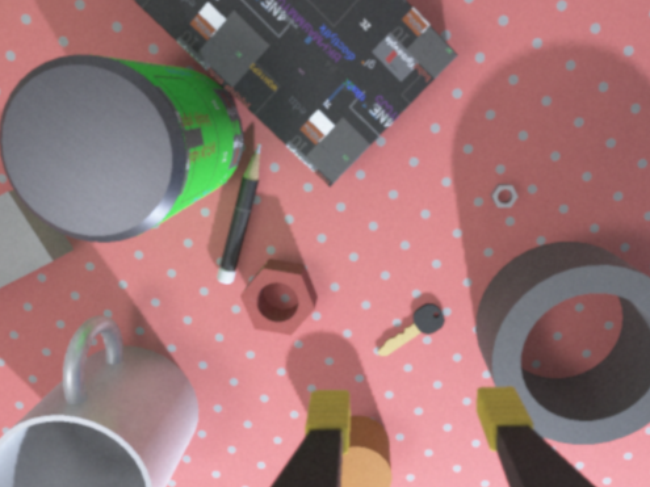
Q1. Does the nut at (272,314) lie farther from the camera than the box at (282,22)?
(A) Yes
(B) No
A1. A

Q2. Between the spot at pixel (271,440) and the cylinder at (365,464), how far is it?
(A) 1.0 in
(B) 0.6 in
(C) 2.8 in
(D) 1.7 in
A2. C

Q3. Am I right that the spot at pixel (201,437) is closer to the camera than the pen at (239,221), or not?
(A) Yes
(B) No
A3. B

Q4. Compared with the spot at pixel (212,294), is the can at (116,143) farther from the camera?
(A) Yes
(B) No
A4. B

